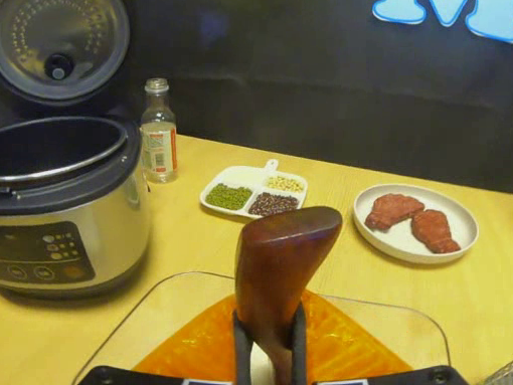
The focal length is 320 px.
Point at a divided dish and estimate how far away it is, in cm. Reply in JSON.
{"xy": [254, 190], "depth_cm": 53.9}
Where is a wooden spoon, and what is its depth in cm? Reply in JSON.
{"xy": [278, 272], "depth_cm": 8.8}
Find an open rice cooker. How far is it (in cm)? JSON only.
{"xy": [48, 212], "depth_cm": 20.2}
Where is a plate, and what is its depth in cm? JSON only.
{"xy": [415, 237], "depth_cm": 42.5}
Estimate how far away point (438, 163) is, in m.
0.725
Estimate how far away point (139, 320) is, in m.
0.270
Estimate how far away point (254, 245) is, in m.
0.086
